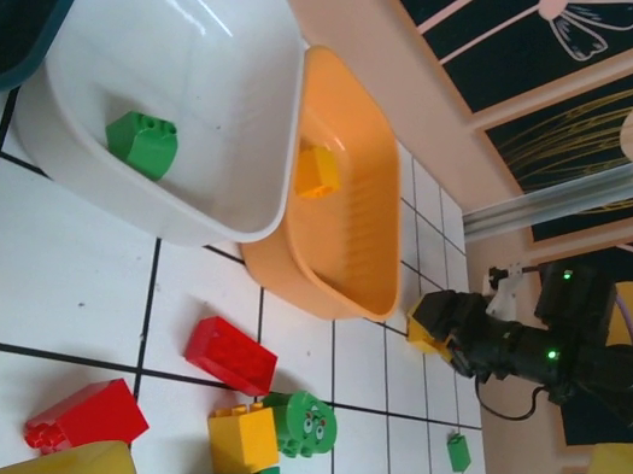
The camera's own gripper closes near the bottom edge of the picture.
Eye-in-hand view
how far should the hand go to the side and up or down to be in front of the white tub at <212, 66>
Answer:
Left 4.8 inches and up 2.6 inches
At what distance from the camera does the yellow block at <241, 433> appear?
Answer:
12.1 inches
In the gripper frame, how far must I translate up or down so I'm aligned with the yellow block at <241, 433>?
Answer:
Down 5.8 inches
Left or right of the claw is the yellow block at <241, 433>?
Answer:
Left
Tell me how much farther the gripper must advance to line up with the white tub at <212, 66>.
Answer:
14.5 inches
